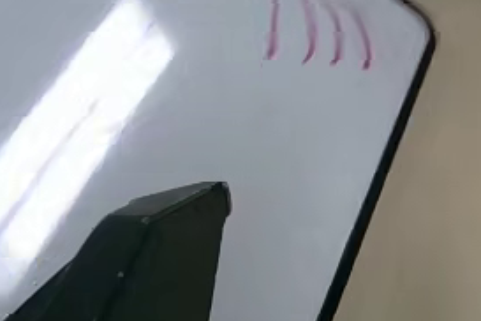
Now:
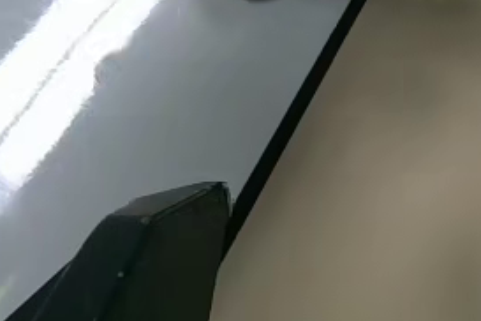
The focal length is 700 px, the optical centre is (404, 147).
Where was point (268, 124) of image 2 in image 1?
[322, 275]
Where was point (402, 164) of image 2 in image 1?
[449, 303]
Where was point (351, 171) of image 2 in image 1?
[402, 314]
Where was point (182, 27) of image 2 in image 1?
[238, 193]
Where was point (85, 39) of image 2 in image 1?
hidden
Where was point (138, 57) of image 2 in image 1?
hidden
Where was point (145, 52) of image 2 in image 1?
hidden
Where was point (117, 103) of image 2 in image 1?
hidden
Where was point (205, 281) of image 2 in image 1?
on the gripper
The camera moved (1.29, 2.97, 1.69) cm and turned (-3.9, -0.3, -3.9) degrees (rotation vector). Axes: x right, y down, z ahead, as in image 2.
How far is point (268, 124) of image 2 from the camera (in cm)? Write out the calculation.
In image 1: (322, 275)
Lens distortion: small
Without the rotation = (322, 275) rotated by (3.9, 0.3, 3.9) degrees = (320, 221)
Parallax in y = 221 − 124 = 97 px
Pixels from centre = 221 − 147 = 74 px
Depth = (focal length × move down − pixels from centre × move ahead) / parallax = (700 × 2.97 − 74 × 1.69) / 97 = (2079 − 125.06) / 97 = 1953.94 / 97 = 20.1 cm
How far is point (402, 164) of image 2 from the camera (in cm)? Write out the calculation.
In image 1: (449, 303)
Lens distortion: small
Without the rotation = (449, 303) rotated by (3.9, 0.3, 3.9) degrees = (443, 257)
Parallax in y = 257 − 164 = 93 px
Pixels from centre = 257 − 147 = 110 px
Depth = (focal length × move down − pixels from centre × move ahead) / parallax = (700 × 2.97 − 110 × 1.69) / 93 = (2079 − 185.9) / 93 = 1893.1 / 93 = 20.4 cm
